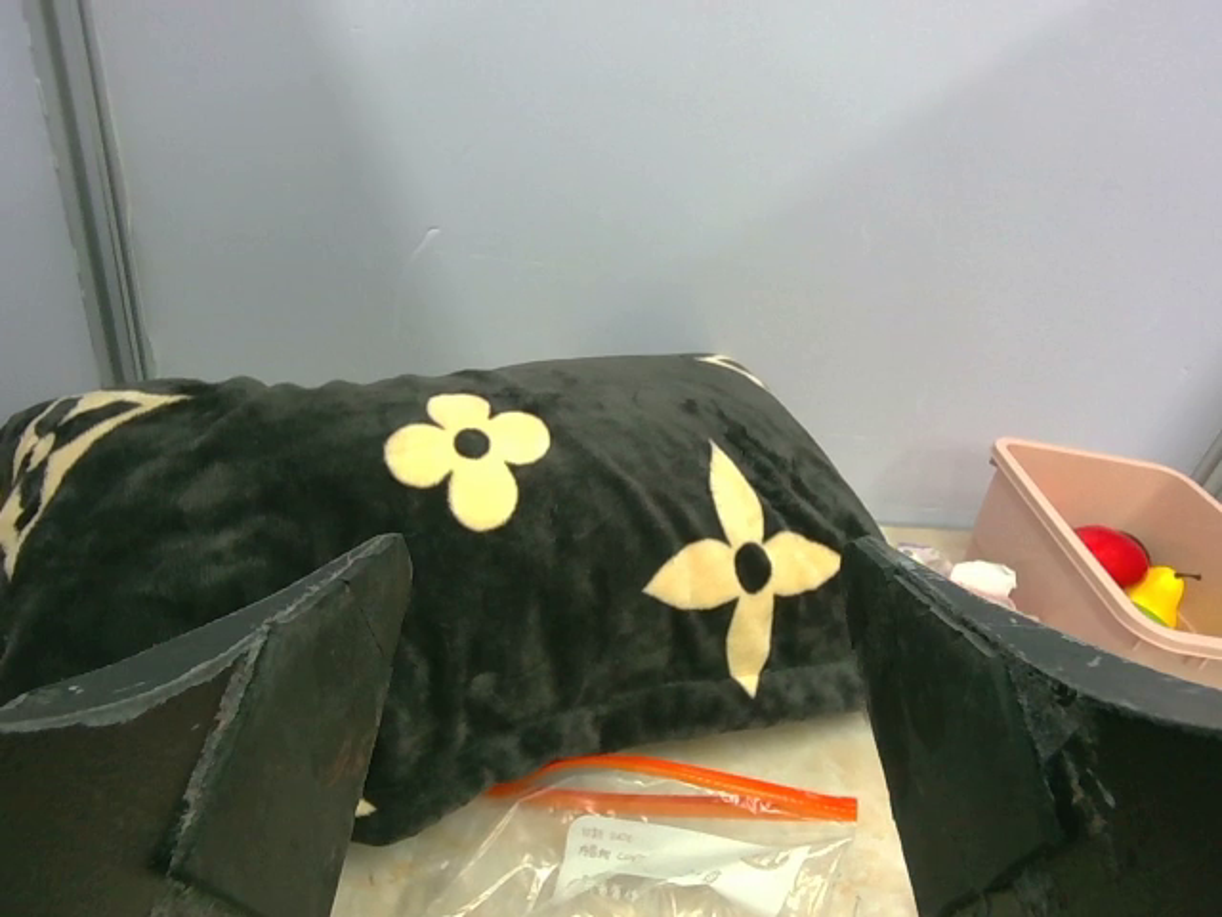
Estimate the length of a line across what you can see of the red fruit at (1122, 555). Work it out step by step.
Physical size ≈ 5.8 cm
Edges: (1098, 526), (1140, 577)
Size in pixels = √((1140 − 1098)² + (577 − 526)²) = 66 px
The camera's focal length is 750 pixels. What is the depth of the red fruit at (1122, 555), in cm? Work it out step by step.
Distance from the camera = focal length × physical size / size in pixels = 750 × 5.8 / 66 = 65.9 cm
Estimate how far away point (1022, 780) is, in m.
0.081
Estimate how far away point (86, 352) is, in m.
0.605
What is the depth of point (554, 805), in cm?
46.4
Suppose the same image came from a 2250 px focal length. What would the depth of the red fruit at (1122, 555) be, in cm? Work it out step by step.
Distance from the camera = focal length × physical size / size in pixels = 2250 × 5.8 / 66 = 197.7 cm
